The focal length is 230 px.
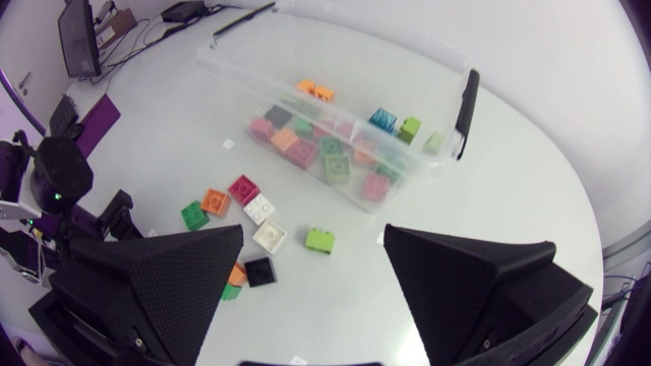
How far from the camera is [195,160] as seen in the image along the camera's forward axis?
1.159ft

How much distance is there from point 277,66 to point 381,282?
34.5 centimetres

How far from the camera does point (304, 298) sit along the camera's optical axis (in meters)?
0.25

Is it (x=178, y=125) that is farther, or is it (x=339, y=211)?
(x=178, y=125)

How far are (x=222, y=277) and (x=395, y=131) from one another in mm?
307

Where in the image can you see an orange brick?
(237,273)

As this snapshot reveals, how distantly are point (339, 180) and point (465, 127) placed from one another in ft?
0.53

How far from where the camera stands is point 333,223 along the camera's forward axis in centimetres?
29.9

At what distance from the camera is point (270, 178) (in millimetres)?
333

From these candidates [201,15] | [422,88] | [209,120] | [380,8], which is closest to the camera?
[422,88]

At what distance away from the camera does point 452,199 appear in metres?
0.31

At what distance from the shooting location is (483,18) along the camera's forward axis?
319 millimetres

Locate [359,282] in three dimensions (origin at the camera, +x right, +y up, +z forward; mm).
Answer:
(54, -137, 260)

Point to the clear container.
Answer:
(392,75)

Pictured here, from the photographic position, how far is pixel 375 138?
0.474 ft

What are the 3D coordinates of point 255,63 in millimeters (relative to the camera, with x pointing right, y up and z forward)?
(-86, 154, 298)

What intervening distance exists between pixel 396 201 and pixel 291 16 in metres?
0.31

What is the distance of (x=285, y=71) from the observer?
35.7 centimetres

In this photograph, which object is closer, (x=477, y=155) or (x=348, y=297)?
(x=348, y=297)
